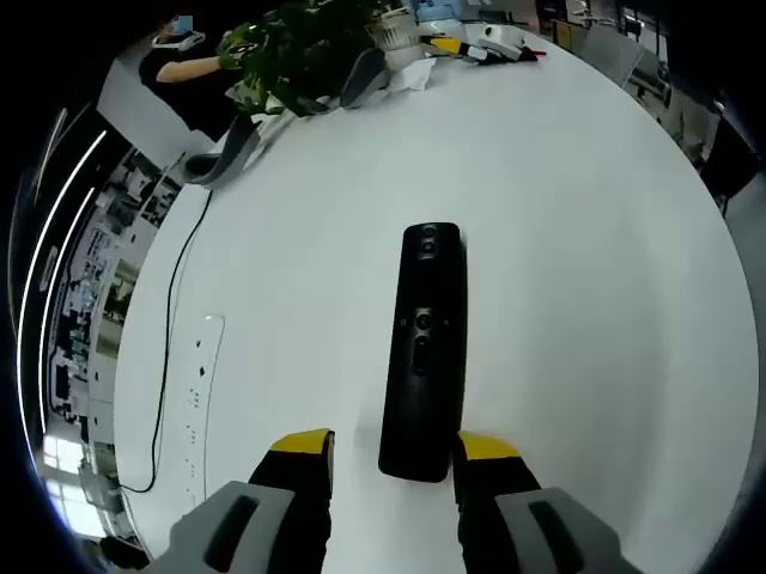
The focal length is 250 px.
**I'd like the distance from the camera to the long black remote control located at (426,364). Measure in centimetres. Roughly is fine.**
12 cm.

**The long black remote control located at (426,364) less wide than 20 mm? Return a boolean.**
False

